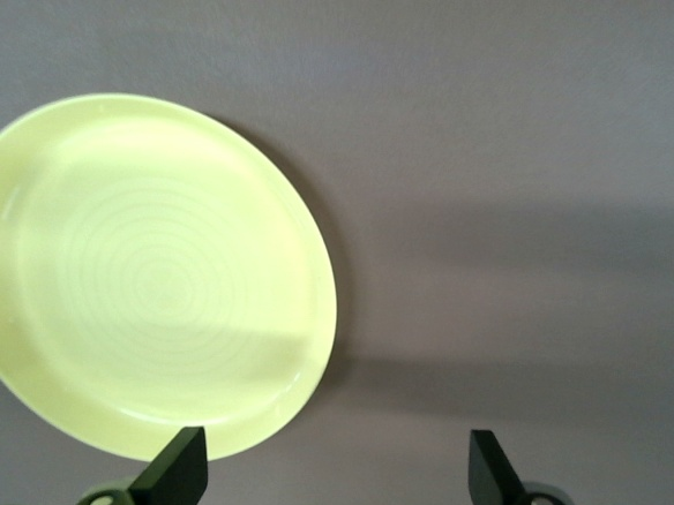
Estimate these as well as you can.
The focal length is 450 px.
**Find a yellow plate. Give the pixel, then the depth in metres.**
(160, 278), 0.225 meters

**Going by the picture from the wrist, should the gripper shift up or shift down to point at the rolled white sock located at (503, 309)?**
There isn't a rolled white sock in this view.

